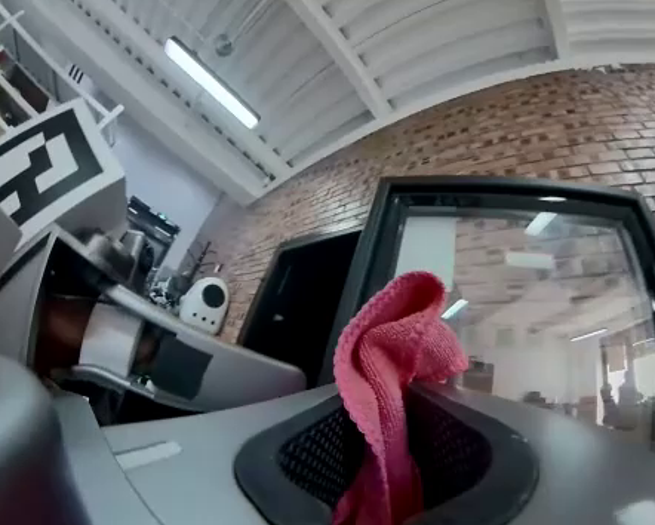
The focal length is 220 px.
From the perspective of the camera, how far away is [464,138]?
2.871 feet

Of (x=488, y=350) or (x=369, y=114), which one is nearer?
(x=488, y=350)

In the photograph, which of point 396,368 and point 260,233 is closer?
point 396,368

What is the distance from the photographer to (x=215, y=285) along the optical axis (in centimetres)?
170.7

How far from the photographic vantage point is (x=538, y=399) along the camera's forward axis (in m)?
0.119

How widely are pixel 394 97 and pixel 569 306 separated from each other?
2244mm

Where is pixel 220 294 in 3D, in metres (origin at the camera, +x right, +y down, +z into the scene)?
(-0.826, 0.233, 1.707)

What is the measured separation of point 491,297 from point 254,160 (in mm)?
3500

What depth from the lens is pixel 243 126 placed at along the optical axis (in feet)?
8.491

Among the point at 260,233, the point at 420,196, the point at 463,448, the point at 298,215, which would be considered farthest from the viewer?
the point at 260,233

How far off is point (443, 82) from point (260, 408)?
88.76 inches

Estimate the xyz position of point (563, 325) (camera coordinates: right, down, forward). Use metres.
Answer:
(0.223, 0.061, 0.134)

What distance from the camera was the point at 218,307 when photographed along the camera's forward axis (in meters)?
1.665

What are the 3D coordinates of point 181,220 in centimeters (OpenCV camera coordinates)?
(-286.4, -81.3, 420.6)

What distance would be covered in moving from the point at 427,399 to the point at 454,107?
5.253 ft

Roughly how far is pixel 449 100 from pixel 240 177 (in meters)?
2.699

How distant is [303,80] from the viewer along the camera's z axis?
1.887 m

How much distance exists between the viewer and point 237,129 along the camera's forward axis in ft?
8.527

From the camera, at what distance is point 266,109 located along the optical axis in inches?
90.93

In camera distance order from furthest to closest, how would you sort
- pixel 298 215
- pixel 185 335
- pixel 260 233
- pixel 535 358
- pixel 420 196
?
pixel 260 233 > pixel 298 215 > pixel 420 196 > pixel 535 358 > pixel 185 335

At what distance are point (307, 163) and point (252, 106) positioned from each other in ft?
3.269

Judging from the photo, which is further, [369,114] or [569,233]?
[369,114]

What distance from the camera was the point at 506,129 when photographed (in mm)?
716
